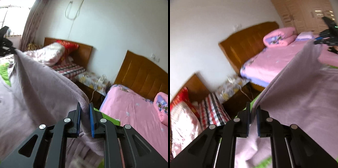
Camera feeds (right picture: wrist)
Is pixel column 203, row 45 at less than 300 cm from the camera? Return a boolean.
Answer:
True
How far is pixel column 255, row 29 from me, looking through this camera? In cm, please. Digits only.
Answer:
148.1
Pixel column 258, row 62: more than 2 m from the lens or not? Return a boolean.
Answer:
False
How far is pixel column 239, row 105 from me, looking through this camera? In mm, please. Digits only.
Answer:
1264
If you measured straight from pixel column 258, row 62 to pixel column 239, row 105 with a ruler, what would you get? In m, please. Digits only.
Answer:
0.750
